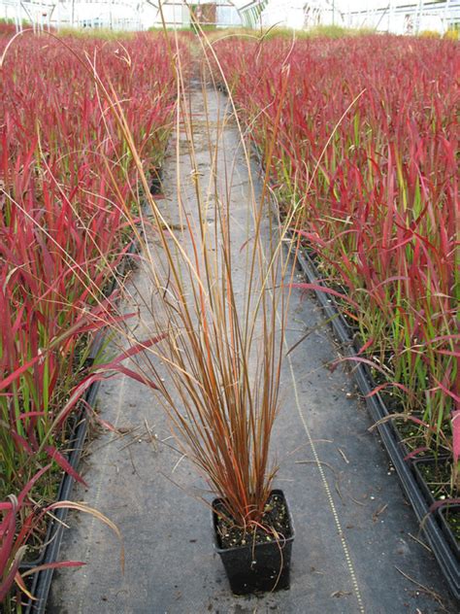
[request] Depth of the square nursery pot located at (257, 560) from the viewer? A rough figure will do.
[reply] 39 inches
[request] Depth of the clump of ornamental grass located at (211, 317) from the viewer? A rough figure will do.
[reply] 42 inches
[request] What is the distance between the camera and point (294, 421)? A rough figure will do.
[reply] 52 inches
[request] Give the depth of point (385, 507) relative to the camera. A rough figure will do.
[reply] 45 inches
[request] What depth would a depth sensor at the camera report for point (96, 490)? A rough figure will do.
[reply] 47 inches
[request] What's the depth to point (427, 492)? A rough figure will do.
[reply] 42 inches
[request] Please compute the straight-line distance between the clump of ornamental grass located at (211, 317) and the square nursery pot located at (257, 560). A rough figure will do.
[reply] 11 inches
